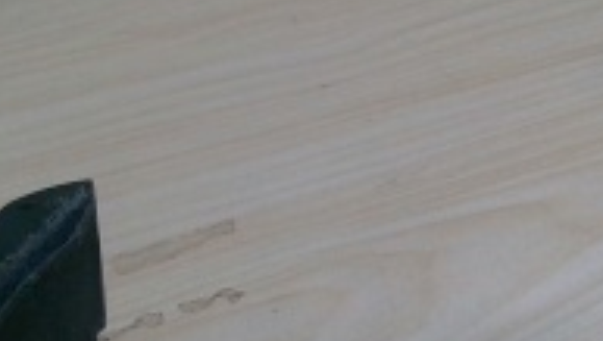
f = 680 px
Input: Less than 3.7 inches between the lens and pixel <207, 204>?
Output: No.
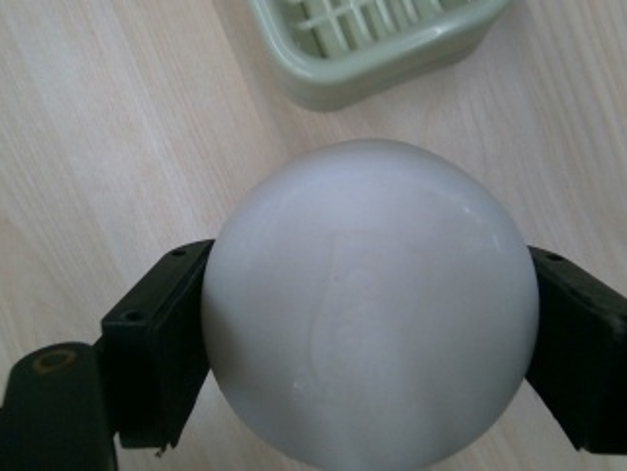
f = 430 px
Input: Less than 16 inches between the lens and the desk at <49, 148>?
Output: Yes.
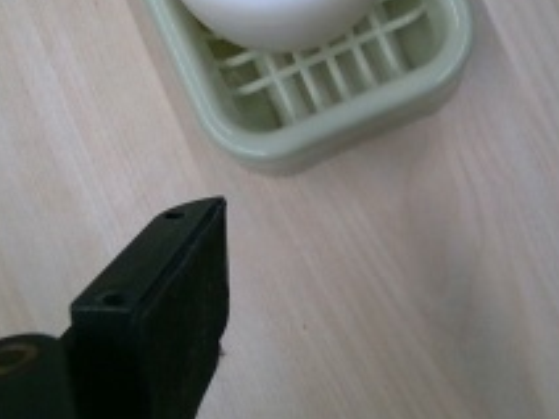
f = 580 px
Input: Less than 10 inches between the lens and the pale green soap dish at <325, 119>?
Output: Yes.
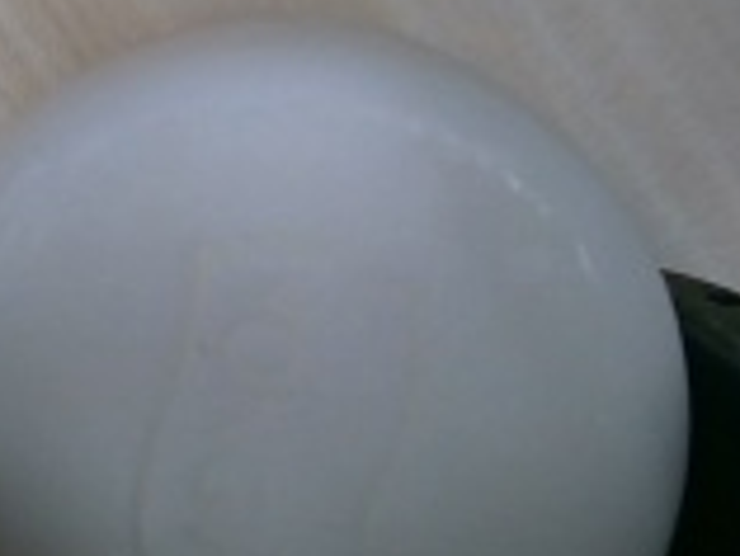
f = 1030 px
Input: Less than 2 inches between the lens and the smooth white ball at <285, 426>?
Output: No.
